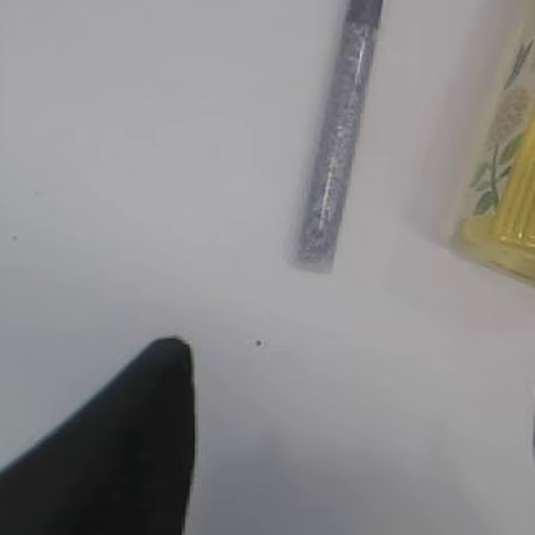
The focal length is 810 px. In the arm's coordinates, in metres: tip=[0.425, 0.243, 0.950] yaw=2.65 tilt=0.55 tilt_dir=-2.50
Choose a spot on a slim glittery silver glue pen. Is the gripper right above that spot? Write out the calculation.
Slim glittery silver glue pen: at (344, 109)
Going straight down, the gripper lands at: (236, 337)
Gap right in the picture ≈ 0.037 m
Gap up in the picture ≈ 0.084 m
Picture right, in the arm's axes = (cos(yaw), sin(yaw)) = (cos(2.65), sin(2.65)) = (-0.882, 0.472)
Picture up, in the arm's axes = (-sin(yaw), cos(yaw)) = (-0.472, -0.882)
Move = gap right · picture right + gap up · picture up = 0.037 · (-0.882, 0.472) + 0.084 · (-0.472, -0.882) = (-0.072, -0.057) m
New position = tip + move = (0.425, 0.243) + (-0.072, -0.057) = (0.353, 0.186) m
Length of the move = √((-0.072)² + (-0.057)²) = 0.092 m
Lined up (within 0.02 m)? 0.092 ≥ 0.02, so no
